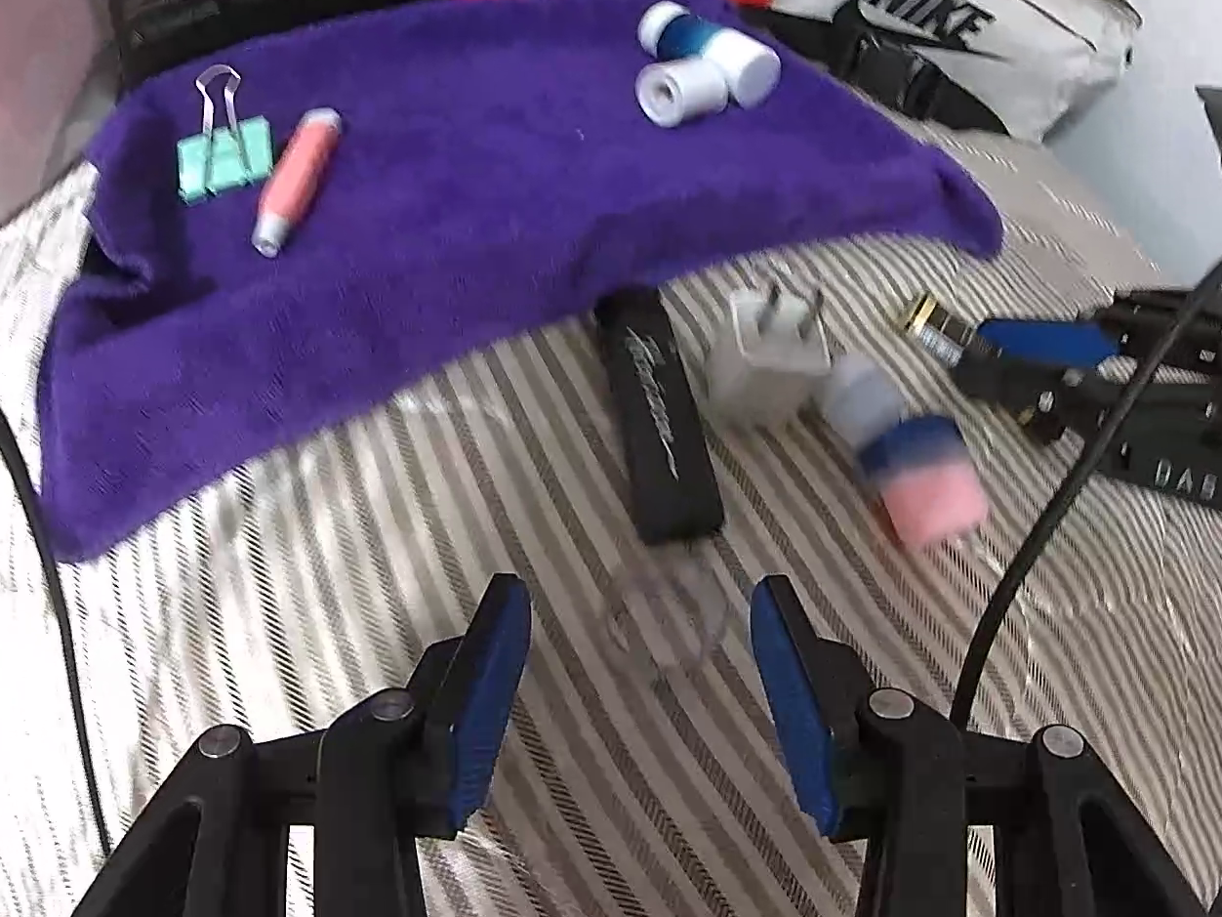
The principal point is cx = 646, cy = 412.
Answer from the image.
Please state where the black tube is relative to the camera as three numbers (x, y, z) in millimetres, using axes x right, y up, z forward.
(7, 6, 169)

Can you work out the 3D position of the white Nike pouch relative to the camera? Please use x right, y up, z forward and give the numbers in millimetres.
(234, 311, 314)

